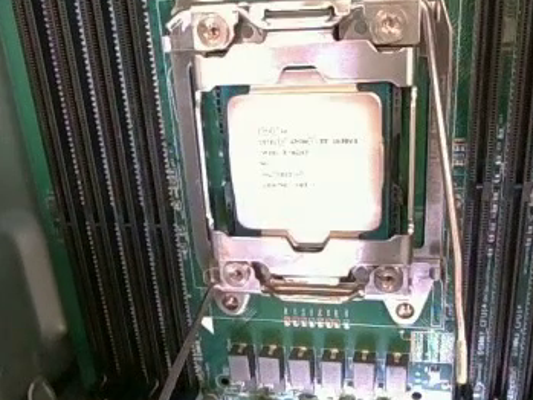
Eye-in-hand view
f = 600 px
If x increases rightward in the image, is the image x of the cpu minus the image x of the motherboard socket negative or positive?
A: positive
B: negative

A

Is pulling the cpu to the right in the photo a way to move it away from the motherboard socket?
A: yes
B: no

A

